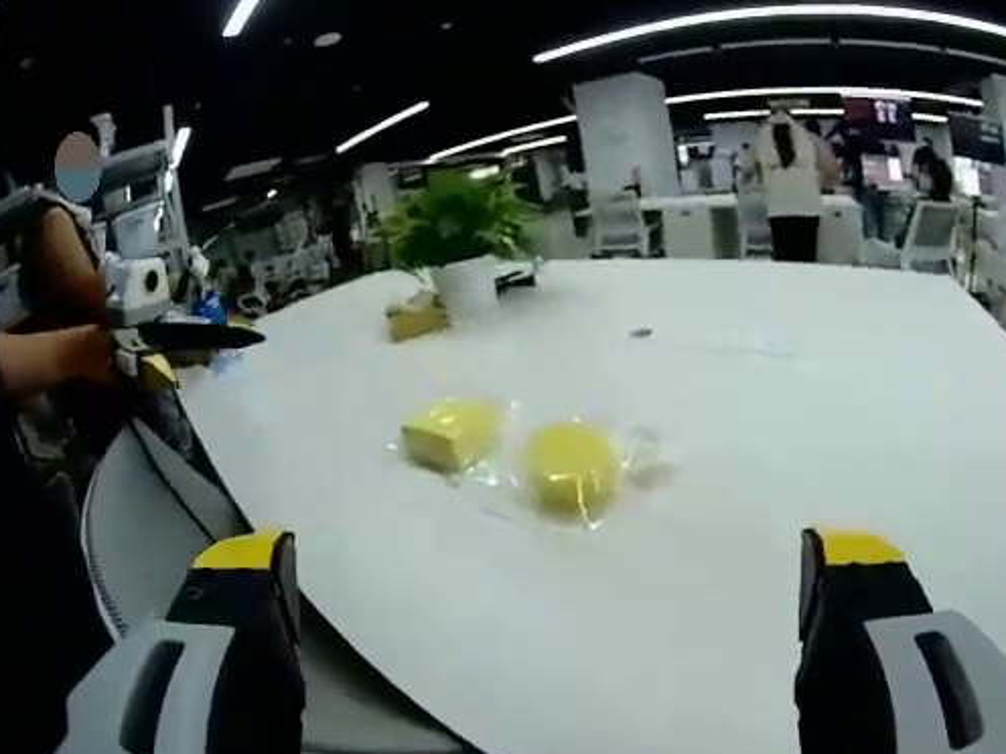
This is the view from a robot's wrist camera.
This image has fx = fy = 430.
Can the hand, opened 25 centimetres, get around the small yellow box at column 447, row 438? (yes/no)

Yes

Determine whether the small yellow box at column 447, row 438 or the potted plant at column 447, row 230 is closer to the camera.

The small yellow box

